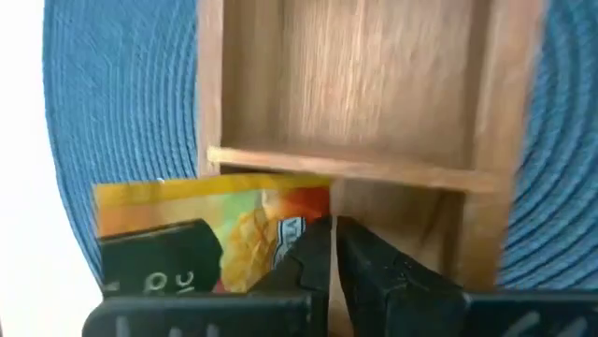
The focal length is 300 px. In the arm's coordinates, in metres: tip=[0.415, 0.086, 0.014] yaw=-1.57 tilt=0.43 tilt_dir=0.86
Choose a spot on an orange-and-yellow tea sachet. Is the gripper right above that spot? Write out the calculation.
Orange-and-yellow tea sachet: at (215, 211)
Spot straight below the gripper: (336, 217)
Offset right in the picture ≈ -0.021 m
Offset up in the picture ≈ 0.011 m
Picture right, in the arm's axes = (cos(yaw), sin(yaw)) = (cos(-1.57), sin(-1.57)) = (0.001, -1.000)
Picture up, in the arm's axes = (-sin(yaw), cos(yaw)) = (1.000, 0.001)
Move = offset right × picture right + offset up × picture up = -0.021 × (0.001, -1.000) + 0.011 × (1.000, 0.001) = (0.011, 0.021) m
Target = tip + move = (0.415, 0.086) + (0.011, 0.021) = (0.426, 0.107) m
Distance to move = √(0.011² + 0.021²) = 0.024 m
Lined up (within 0.02 m)? 0.024 ≥ 0.02, so no
